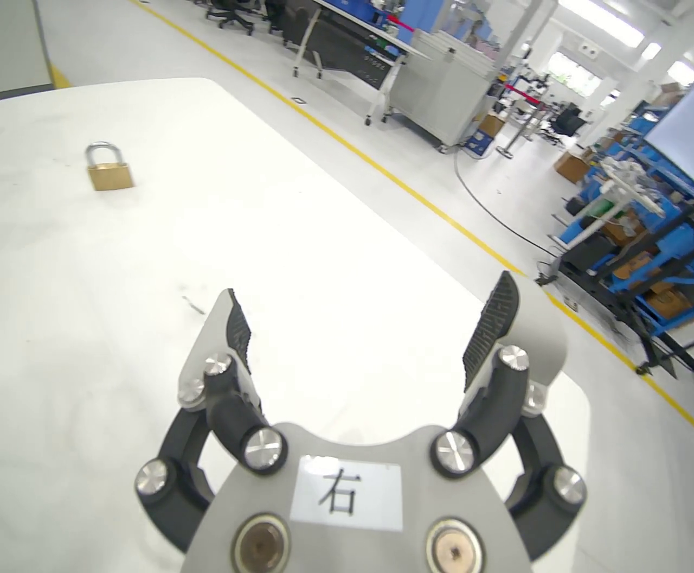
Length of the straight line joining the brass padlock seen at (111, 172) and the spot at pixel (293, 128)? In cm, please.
The actual distance between the brass padlock seen at (111, 172) and the spot at pixel (293, 128) is close to 214.4 centimeters.

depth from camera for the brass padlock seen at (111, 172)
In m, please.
The camera sees the brass padlock seen at (111, 172) at a depth of 0.299 meters.

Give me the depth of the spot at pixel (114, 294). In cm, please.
From where the picture was taken, the spot at pixel (114, 294) is about 24.7 centimeters away.

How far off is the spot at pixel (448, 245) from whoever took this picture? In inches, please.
In camera coordinates, the spot at pixel (448, 245) has a depth of 75.9 inches.

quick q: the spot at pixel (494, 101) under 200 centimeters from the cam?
no

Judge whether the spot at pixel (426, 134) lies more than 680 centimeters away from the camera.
no

